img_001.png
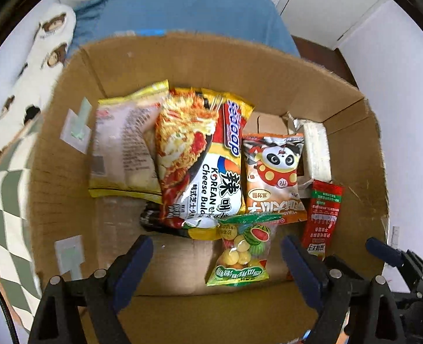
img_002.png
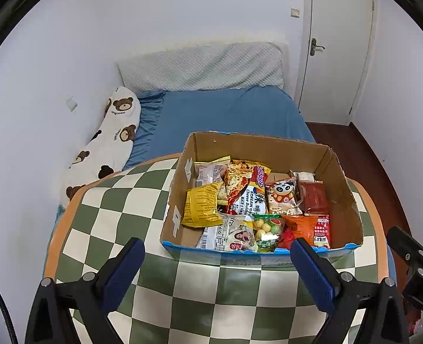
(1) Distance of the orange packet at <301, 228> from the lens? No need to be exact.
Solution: 28 cm.
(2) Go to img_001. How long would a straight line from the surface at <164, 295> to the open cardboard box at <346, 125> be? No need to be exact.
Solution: 32 cm.
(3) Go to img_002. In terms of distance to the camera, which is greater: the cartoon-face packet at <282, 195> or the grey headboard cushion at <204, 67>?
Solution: The grey headboard cushion.
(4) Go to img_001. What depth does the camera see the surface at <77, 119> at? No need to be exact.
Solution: 13 cm.
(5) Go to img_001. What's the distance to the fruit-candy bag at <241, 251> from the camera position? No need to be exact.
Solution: 17 cm.
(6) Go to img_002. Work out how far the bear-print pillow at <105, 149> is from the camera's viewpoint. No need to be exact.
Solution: 98 cm.
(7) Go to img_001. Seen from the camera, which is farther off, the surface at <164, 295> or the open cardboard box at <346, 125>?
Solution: The open cardboard box at <346, 125>.
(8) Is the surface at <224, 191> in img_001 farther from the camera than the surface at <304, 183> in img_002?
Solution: No.
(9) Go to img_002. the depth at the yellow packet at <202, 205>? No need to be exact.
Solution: 31 cm.
